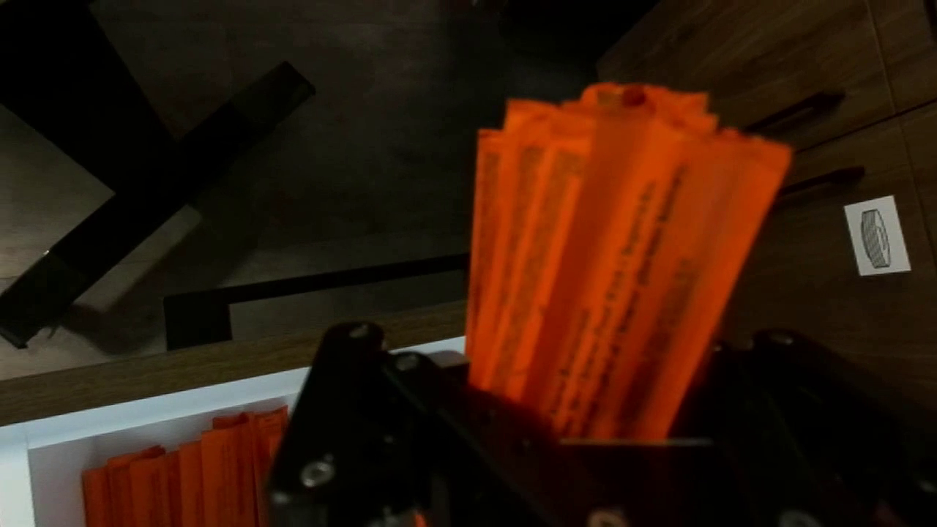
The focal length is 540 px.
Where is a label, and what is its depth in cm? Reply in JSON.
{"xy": [877, 236], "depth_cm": 70.6}
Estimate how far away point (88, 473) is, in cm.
29.4
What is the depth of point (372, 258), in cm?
113.9
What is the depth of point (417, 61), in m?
1.236
